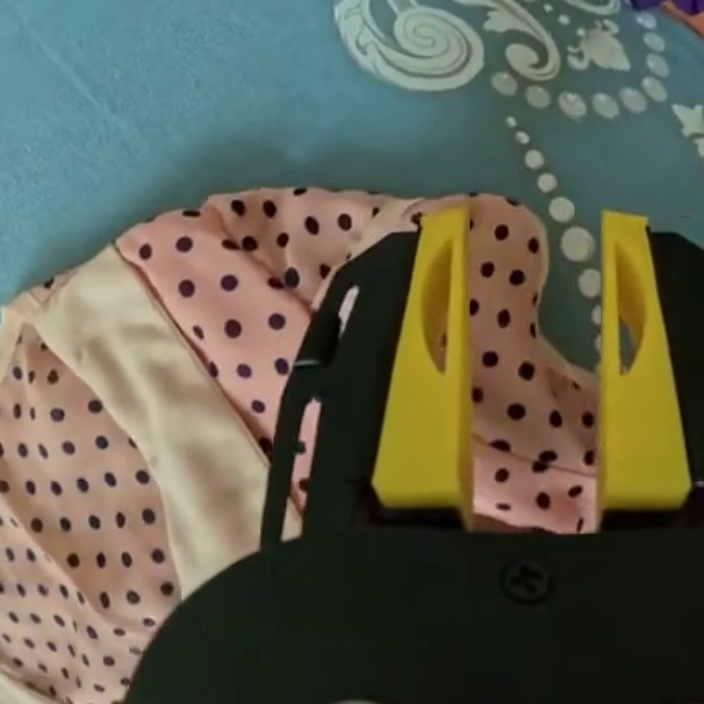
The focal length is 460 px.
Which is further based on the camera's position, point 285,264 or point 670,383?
point 285,264

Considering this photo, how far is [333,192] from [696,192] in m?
0.243

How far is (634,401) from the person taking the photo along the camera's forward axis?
0.067m

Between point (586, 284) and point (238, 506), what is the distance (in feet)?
0.712

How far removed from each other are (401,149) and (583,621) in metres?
0.242

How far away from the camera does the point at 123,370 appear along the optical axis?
0.219 m

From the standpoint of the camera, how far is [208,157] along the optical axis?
240 mm

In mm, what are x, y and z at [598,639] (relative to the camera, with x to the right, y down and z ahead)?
(25, 36, 45)

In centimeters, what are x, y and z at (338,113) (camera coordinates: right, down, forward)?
(-1.5, -13.1, 24.2)

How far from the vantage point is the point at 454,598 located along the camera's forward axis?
0.054 meters

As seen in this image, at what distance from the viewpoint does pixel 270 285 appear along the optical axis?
0.210 meters

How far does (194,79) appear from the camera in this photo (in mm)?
242

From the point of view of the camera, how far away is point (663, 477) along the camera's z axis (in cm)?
5.9

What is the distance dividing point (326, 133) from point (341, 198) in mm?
49

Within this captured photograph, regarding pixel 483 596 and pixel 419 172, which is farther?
pixel 419 172

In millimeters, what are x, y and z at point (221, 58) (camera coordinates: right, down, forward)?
(-91, -164, 242)

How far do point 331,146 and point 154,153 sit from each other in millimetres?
101

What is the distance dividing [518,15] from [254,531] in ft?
1.151

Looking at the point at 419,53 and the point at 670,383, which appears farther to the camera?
the point at 419,53

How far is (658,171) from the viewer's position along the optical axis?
0.238 m

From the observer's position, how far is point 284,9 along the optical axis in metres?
0.245
